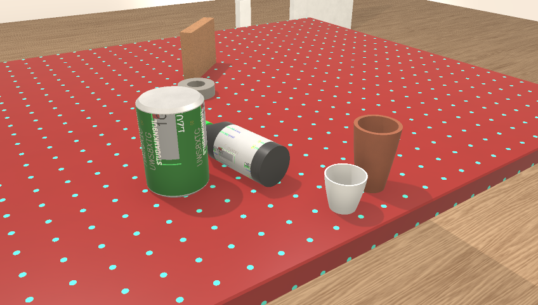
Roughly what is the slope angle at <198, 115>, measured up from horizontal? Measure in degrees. 90 deg.
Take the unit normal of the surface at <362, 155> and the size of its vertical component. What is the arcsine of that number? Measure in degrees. 7 deg.
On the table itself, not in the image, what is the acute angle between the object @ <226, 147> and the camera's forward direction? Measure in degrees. 46 deg.
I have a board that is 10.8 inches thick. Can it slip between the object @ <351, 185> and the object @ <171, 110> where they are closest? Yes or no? No.
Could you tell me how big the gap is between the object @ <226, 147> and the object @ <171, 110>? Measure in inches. 0.5 inches.
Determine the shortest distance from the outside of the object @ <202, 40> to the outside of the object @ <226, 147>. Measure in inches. 10.1 inches.
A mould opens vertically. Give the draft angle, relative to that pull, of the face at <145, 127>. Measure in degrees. 0 deg.
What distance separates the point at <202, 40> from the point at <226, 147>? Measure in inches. 15.4 inches.
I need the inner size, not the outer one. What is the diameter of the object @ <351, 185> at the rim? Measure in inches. 1.7 inches.
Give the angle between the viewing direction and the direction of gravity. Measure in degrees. 61 deg.
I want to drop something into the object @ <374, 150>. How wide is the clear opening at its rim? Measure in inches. 1.8 inches.
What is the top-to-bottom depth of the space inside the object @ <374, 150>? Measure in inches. 3.0 inches.
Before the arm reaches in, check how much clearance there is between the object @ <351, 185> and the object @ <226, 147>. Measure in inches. 2.4 inches.
